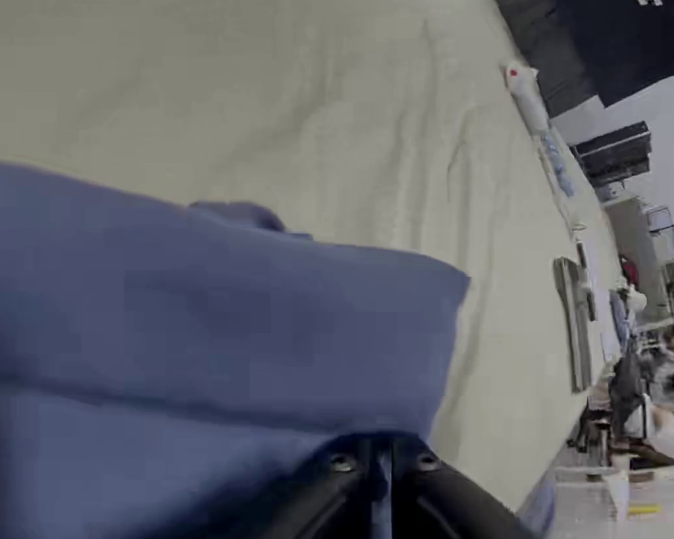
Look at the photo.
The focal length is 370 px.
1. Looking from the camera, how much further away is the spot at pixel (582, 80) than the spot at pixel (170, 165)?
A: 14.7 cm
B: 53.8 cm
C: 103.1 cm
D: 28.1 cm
B: 53.8 cm
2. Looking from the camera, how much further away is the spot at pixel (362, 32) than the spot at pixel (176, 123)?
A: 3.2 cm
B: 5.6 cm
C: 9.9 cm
C: 9.9 cm
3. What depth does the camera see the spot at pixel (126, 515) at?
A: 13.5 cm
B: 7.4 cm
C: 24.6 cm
B: 7.4 cm
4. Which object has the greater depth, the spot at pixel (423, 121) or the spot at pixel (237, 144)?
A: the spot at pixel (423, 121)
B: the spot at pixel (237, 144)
A: the spot at pixel (423, 121)
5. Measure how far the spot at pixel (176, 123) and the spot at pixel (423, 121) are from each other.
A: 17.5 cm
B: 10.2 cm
A: 17.5 cm
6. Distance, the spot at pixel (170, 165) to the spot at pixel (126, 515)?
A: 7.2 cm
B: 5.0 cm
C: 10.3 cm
C: 10.3 cm
